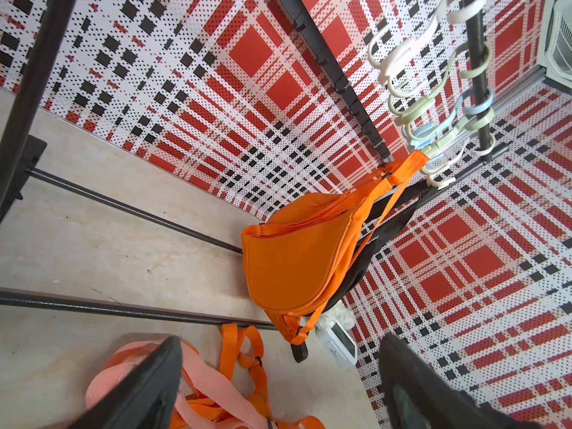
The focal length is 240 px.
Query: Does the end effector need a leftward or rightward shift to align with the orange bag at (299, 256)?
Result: right
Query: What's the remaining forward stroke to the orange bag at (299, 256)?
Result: 29.8 cm
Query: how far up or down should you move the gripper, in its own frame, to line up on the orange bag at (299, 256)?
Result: down: 18.1 cm
